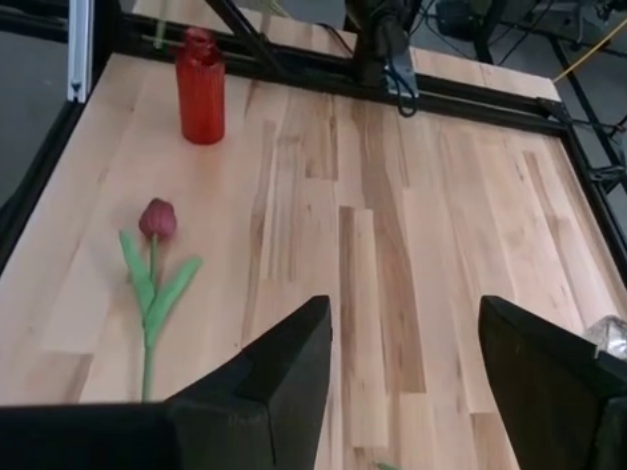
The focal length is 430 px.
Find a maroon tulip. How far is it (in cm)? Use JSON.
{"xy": [157, 224], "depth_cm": 43.6}
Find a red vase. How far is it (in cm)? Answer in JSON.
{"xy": [199, 55], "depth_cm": 46.9}
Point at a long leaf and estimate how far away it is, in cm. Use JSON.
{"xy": [172, 290], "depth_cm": 42.2}
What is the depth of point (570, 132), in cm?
76.4
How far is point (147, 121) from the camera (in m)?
0.539
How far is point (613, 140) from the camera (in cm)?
254.5
